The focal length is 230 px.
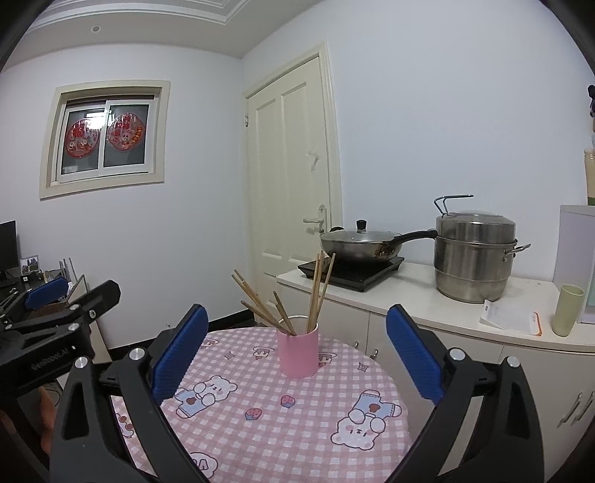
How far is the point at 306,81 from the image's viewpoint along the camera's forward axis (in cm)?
121.7

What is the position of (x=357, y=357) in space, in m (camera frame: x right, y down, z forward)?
(0.136, 0.257, 0.452)

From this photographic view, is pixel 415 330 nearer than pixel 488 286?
Yes

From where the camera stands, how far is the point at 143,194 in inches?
53.45

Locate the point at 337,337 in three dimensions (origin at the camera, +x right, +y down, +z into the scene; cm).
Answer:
(13.0, 30.0, 67.2)

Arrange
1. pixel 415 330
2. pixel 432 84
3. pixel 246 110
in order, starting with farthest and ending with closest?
pixel 246 110, pixel 432 84, pixel 415 330

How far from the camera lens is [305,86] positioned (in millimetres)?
1229

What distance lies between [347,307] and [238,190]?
1.523m

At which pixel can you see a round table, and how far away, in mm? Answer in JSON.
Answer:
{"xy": [260, 427], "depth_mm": 274}

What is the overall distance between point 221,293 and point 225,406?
1.610 m

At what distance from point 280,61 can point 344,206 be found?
4.120ft

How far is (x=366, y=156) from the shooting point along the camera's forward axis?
3.408ft

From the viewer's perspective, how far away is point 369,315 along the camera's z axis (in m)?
0.582

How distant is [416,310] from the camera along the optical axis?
1.683 feet

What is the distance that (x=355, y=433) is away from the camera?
0.251m

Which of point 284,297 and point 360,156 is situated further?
point 360,156

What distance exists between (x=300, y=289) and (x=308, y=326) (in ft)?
1.110

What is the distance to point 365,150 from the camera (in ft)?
3.394
